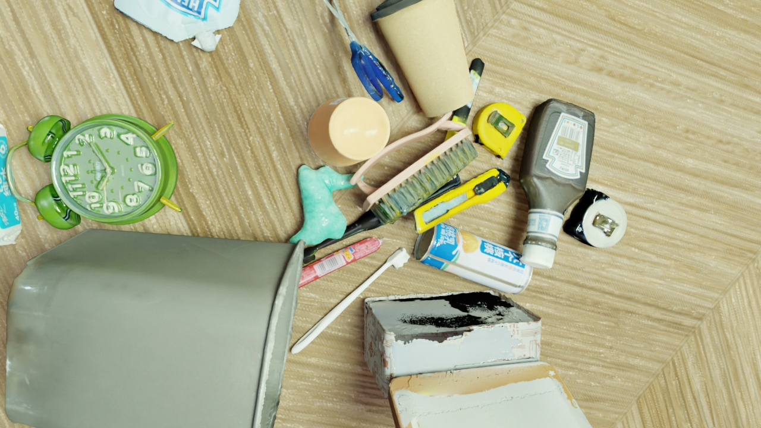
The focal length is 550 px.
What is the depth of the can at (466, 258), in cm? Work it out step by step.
Opposite edges: (417, 237), (531, 279)
Actual span across the line of sight ≈ 14.4 cm
Apparent span = √((531 − 417)² + (279 − 237)²) = 121 px
Depth = focal length × actual span ÷ apparent span = 550 × 14.4 ÷ 121 = 65.5 cm
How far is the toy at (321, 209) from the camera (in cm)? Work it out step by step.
Opposite edges: (324, 165), (314, 245)
Actual span across the line of sight ≈ 9.0 cm
Apparent span = √((324 − 314)² + (245 − 165)²) = 81 px
Depth = focal length × actual span ÷ apparent span = 550 × 9.0 ÷ 81 = 61.1 cm
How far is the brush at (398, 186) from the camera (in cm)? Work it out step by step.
Opposite edges: (363, 209), (469, 129)
Actual span across the line of sight ≈ 14.7 cm
Apparent span = √((469 − 363)² + (209 − 129)²) = 133 px
Depth = focal length × actual span ÷ apparent span = 550 × 14.7 ÷ 133 = 60.8 cm
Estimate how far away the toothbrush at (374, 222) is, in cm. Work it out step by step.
Opposite edges: (303, 254), (458, 176)
Actual span across the line of sight ≈ 20.2 cm
Apparent span = √((458 − 303)² + (254 − 176)²) = 174 px
Depth = focal length × actual span ÷ apparent span = 550 × 20.2 ÷ 174 = 63.9 cm
